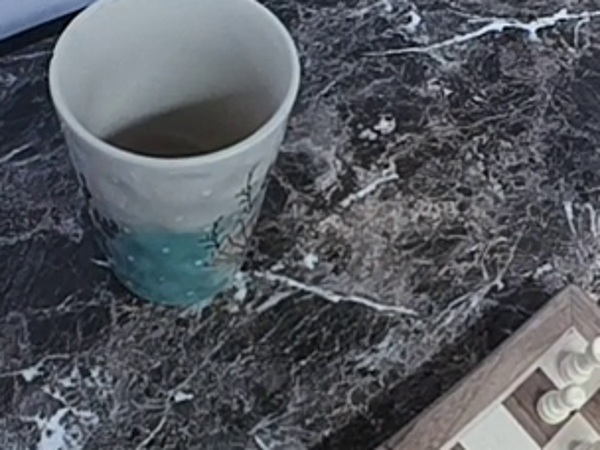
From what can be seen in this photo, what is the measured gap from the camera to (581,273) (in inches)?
15.05

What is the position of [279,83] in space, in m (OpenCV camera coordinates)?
(-0.008, -0.053, 0.253)

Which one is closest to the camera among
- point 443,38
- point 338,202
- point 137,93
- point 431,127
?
point 137,93

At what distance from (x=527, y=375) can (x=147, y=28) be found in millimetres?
240

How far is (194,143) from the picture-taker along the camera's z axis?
32.6 centimetres

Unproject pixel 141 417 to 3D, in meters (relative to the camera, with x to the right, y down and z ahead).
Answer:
(-0.075, 0.091, 0.307)

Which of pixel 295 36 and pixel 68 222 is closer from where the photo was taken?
pixel 68 222

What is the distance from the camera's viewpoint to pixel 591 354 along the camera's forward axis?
29.4 cm

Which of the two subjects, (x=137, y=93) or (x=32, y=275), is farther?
(x=32, y=275)

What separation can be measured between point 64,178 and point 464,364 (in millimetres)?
242

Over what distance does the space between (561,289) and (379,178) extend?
123 mm

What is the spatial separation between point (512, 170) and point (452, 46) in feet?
0.361

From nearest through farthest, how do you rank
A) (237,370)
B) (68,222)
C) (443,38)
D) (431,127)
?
(237,370) < (68,222) < (431,127) < (443,38)

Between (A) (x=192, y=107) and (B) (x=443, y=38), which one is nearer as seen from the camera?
(A) (x=192, y=107)

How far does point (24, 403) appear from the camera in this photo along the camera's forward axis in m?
0.301

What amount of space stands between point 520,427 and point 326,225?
0.494ft

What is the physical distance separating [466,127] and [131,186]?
0.263 metres

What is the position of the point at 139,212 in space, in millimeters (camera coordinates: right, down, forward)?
(-59, -5, 246)

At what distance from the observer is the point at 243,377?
0.325 metres

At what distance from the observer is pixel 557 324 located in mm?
334

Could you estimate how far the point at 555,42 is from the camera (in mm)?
488

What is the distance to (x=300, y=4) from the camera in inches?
18.35

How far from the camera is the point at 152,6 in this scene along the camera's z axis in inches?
10.36
